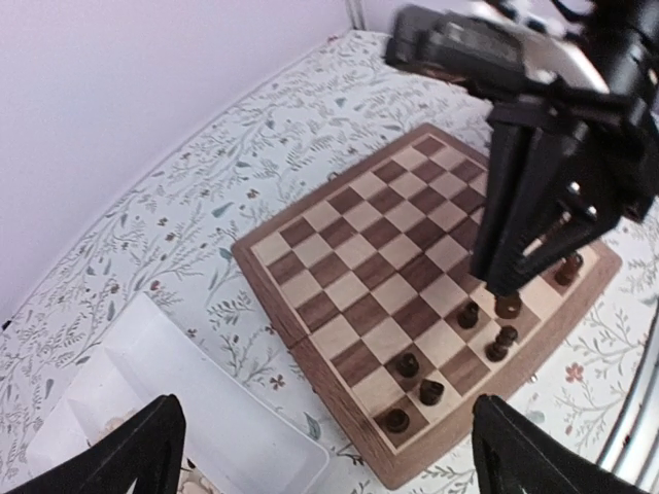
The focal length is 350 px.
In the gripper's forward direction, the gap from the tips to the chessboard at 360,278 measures 20.3 centimetres.
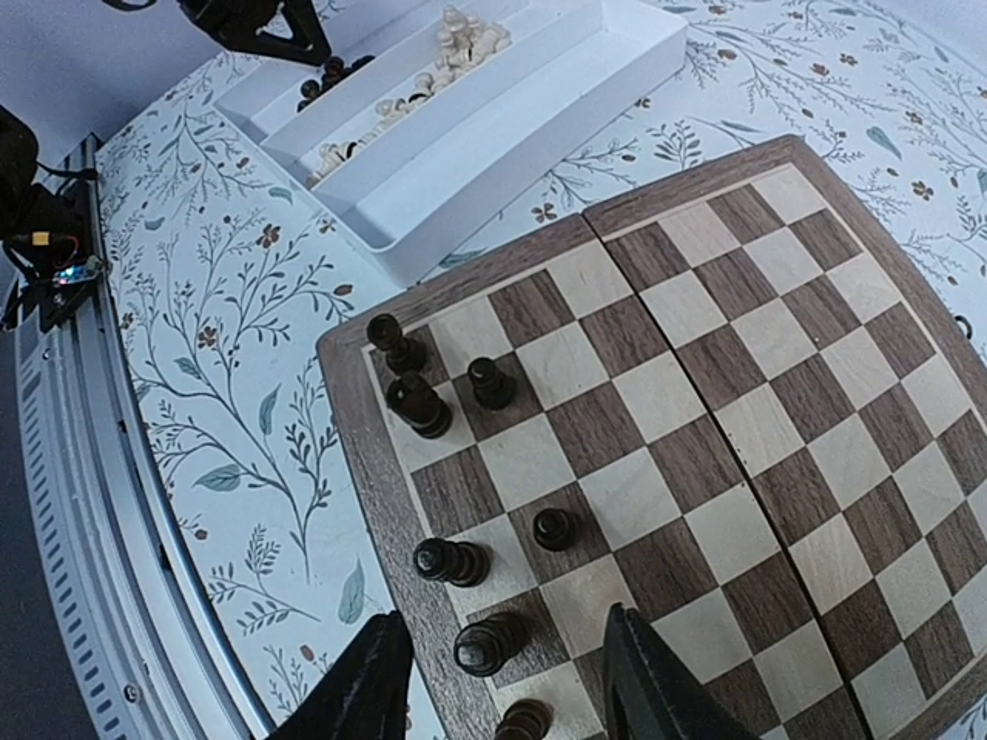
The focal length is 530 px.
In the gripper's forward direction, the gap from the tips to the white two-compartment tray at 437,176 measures 26.2 centimetres.
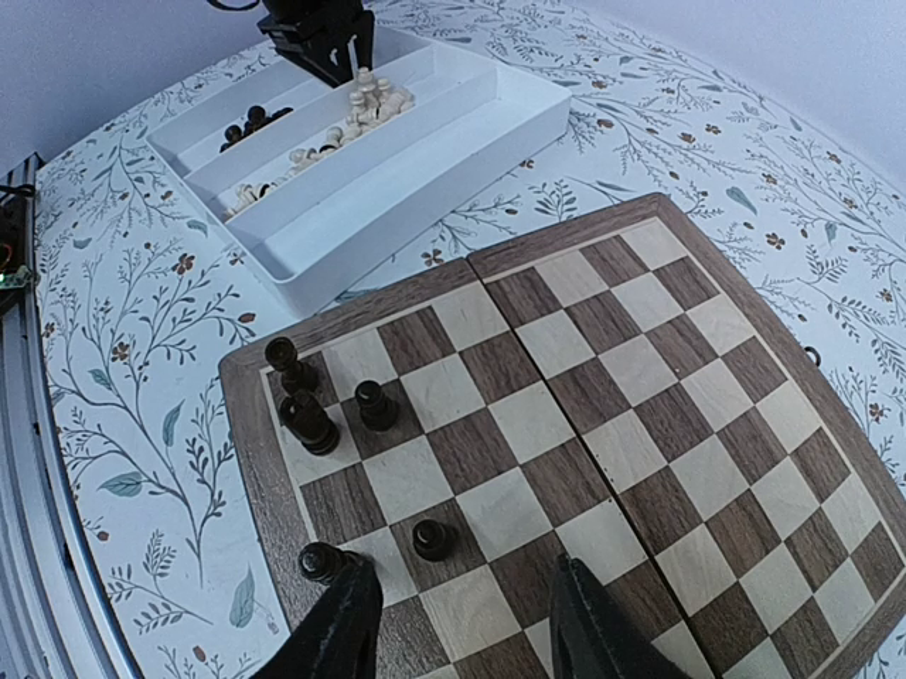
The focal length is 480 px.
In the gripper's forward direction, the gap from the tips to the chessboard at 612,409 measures 11.0 centimetres.
